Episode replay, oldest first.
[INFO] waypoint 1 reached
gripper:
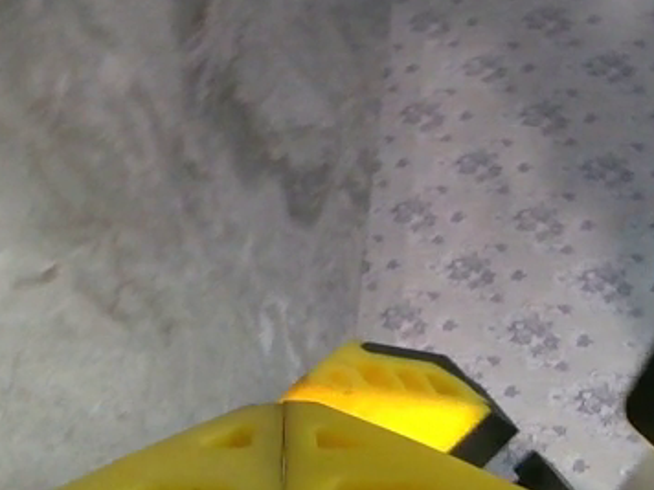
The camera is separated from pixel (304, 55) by 51 centimetres.
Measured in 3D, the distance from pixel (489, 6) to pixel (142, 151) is 62 centimetres.
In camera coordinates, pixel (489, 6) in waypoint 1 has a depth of 82 centimetres.
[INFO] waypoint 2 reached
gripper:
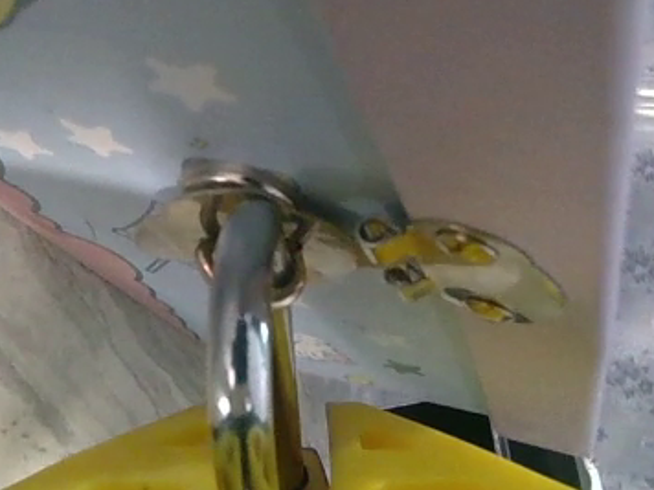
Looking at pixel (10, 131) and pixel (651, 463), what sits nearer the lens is pixel (10, 131).
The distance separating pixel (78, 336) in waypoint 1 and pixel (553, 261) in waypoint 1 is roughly 57 centimetres.
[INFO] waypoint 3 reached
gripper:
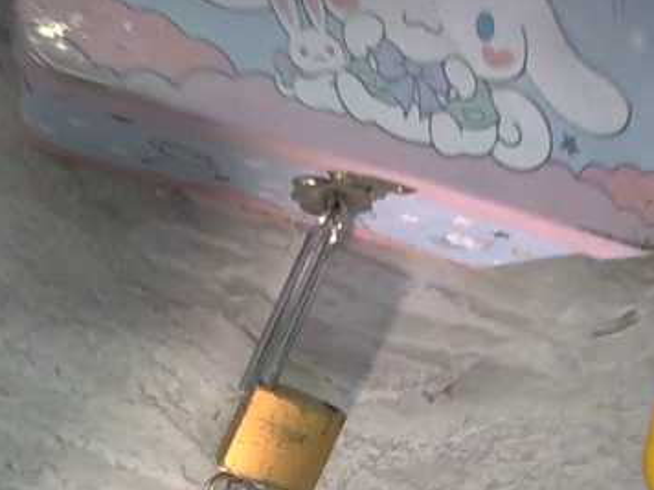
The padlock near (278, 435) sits 21 centimetres from the camera.
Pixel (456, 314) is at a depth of 25 centimetres.
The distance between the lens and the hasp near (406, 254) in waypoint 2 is 7 centimetres.
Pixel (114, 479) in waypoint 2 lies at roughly 7 centimetres from the camera.
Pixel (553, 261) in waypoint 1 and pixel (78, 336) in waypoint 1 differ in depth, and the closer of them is pixel (78, 336) in waypoint 1.
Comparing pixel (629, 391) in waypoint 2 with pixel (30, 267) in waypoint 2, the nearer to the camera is pixel (30, 267) in waypoint 2.
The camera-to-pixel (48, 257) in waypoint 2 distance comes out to 10 centimetres.
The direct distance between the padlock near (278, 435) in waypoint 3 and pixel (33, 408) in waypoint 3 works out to 7 centimetres.
